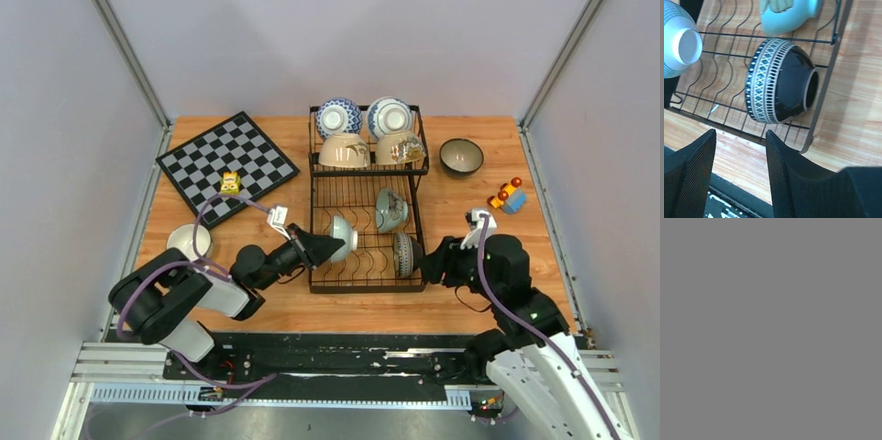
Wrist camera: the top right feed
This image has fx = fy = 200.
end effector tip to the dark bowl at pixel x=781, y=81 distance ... 8.5 centimeters
